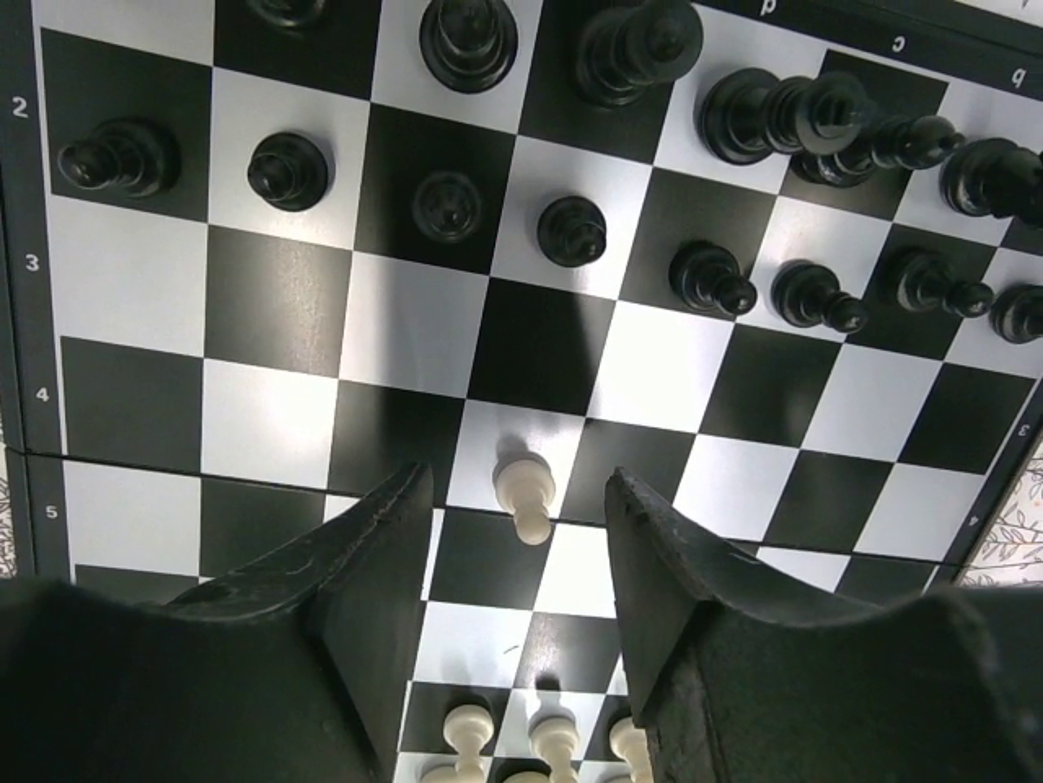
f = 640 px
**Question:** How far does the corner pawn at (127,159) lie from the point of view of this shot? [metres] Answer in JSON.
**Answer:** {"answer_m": 0.123}

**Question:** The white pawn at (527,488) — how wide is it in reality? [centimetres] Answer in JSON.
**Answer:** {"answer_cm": 1.3}

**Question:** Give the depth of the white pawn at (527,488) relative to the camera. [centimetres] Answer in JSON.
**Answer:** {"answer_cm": 16.3}

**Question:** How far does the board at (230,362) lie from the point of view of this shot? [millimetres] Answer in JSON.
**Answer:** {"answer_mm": 151}

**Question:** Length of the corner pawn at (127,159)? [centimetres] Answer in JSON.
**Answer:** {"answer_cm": 2.3}

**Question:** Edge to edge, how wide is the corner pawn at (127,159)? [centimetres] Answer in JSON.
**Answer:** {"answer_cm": 1.4}

